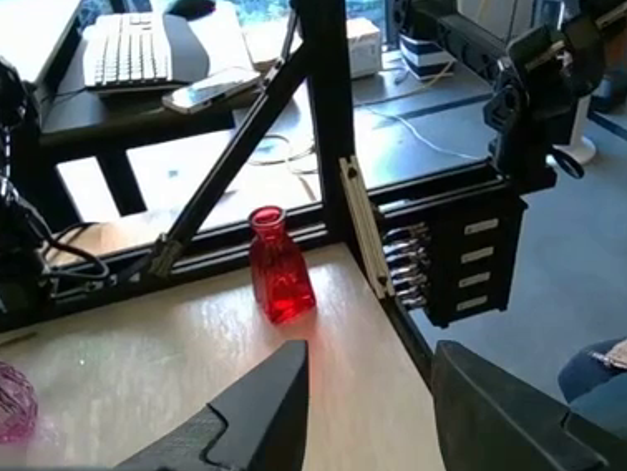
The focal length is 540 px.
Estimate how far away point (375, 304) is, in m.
0.56
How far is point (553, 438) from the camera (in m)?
0.07
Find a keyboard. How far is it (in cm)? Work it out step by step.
Position in the image: (140, 43)
Opposite edges: (87, 54), (172, 51)
Span in pixels = sqrt((172 - 87)^2 + (54 - 51)^2) = 85 px
True span: about 15.7 cm
Distance = focal length * true span / span in pixels = 540 * 15.7 / 85 = 99.7 cm
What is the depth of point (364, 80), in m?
3.18
